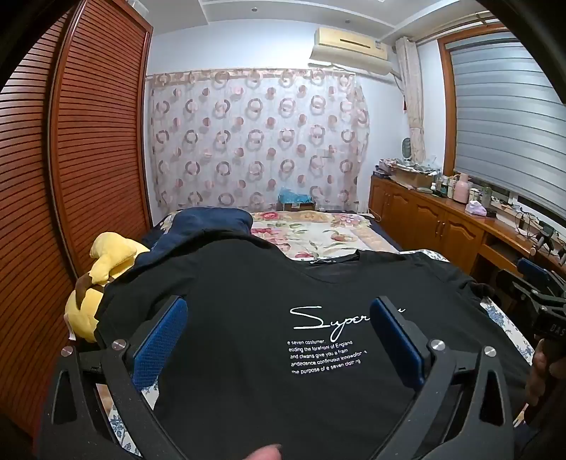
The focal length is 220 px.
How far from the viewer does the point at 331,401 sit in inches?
6.74

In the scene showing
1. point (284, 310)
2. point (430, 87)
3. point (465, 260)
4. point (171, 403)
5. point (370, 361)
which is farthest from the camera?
point (430, 87)

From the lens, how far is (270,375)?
0.640 feet

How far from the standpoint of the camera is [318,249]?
1005 millimetres

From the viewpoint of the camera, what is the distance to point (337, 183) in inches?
78.99

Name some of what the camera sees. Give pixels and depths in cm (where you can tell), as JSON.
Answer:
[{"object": "yellow plush toy", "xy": [102, 261], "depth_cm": 43.3}, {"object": "black T-shirt", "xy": [247, 300], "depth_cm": 27.2}, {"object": "slatted wardrobe", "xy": [71, 159]}, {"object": "dark blue garment", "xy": [208, 222], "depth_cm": 37.3}]

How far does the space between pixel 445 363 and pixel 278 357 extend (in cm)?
19.6

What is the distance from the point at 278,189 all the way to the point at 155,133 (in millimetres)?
1327

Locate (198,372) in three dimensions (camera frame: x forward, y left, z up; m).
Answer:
(0.183, 0.081, -0.133)

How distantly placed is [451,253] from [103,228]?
1.875m

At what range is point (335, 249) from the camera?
1003 millimetres

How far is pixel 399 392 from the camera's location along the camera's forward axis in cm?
17.7

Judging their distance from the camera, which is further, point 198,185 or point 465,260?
point 198,185

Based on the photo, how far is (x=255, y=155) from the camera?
187.7cm

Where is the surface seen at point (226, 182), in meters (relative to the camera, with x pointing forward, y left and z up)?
(1.943, 0.479, 0.537)

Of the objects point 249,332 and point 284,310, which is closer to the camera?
point 249,332

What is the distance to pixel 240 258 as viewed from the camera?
1.068 feet

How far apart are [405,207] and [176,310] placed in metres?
1.847
